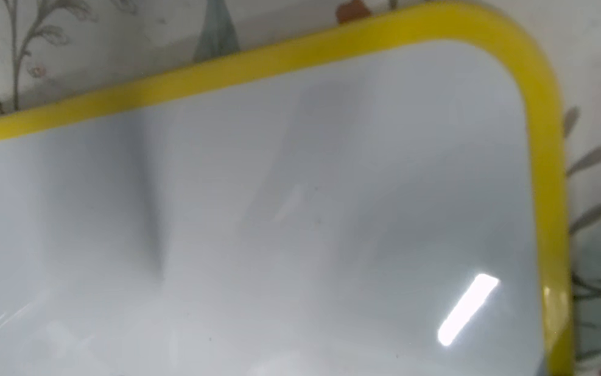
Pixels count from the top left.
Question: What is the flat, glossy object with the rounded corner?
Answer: It looks like a whiteboard with a coloured border.

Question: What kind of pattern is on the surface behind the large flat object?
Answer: A print of leaves and plants

Question: From the camera, how far is the whiteboard at [279, 204]? No need to be exact. Don't use digits.
Answer: Ten centimetres

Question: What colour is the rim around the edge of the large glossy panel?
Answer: The rim is yellow.

Question: For the log: distance between the point at [255, 164] and the point at [202, 228]? No need to be exact. Don't use digits.
Answer: Three centimetres

